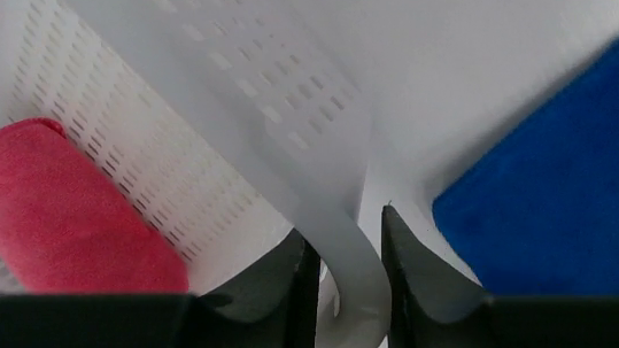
Q: How far are the gripper fingertips from the blue towel at pixel (597, 200) in millimeters? A rough figure will do.
A: 101
Q: With respect to the gripper, is the pink-red towel at pixel (63, 229) located on the left or on the right?
A: left
Q: What is the projected distance from the fingertips to the pink-red towel at pixel (63, 229) along the approach direction in millimeters? A rough figure will do.
A: 54
